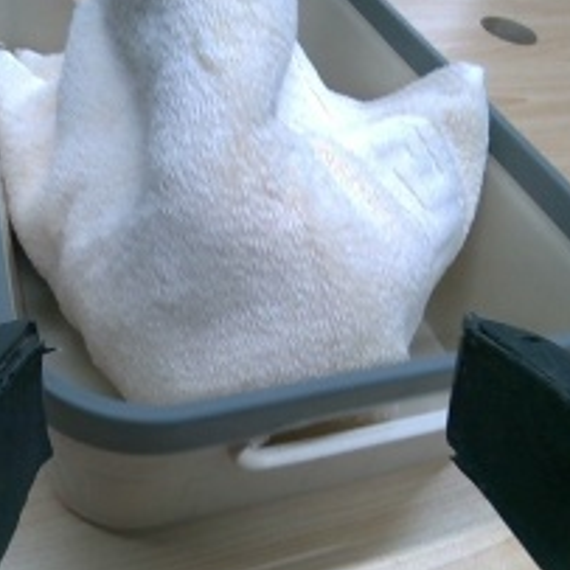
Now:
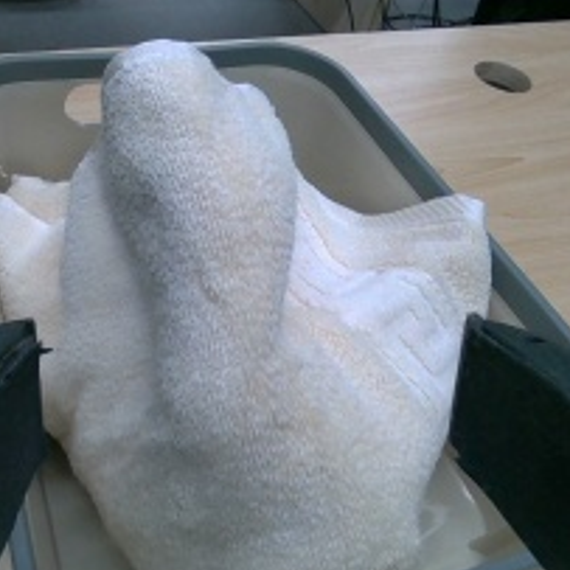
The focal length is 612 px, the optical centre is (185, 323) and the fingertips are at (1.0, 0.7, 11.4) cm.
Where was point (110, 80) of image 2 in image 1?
out of view
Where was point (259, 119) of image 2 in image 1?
out of view
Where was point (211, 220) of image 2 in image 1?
out of view
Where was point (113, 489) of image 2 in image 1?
[97, 290]
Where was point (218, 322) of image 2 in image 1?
[211, 87]
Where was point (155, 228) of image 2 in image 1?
[153, 17]
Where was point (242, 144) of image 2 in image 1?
out of view
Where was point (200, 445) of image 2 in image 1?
[187, 206]
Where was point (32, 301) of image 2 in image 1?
[28, 138]
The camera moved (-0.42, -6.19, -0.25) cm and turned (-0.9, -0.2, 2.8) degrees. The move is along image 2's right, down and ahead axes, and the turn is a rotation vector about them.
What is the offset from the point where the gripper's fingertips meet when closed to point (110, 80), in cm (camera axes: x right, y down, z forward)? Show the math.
Match in image 1: out of view, so can't triangulate
Depth by eye ≈ 17.8 cm
Right of the camera = (x - centre x) · depth / focal length = (110 - 185) · 17.8 / 612 = -2.2 cm
Down from the camera = (y - centre y) · depth / focal length = (80 - 323) · 17.8 / 612 = -7.1 cm
Offset = (right, down, depth) - fingertips = (-2.2, -7.1, 17.8) - (1.0, 0.7, 11.4) = (-3.2, -7.8, 6.4) cm
If I closed now, would that point be between the fingertips? no
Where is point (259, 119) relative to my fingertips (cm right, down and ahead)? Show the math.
Match in image 1: out of view, so can't triangulate
Depth by eye ≈ 19.4 cm
Right of the camera = (x - centre x) · depth / focal length = (259 - 185) · 19.4 / 612 = 2.3 cm
Down from the camera = (y - centre y) · depth / focal length = (119 - 323) · 19.4 / 612 = -6.5 cm
Offset = (right, down, depth) - fingertips = (2.3, -6.5, 19.4) - (1.0, 0.7, 11.4) = (1.3, -7.2, 8.0) cm
If I closed now, would that point be between the fingertips? no
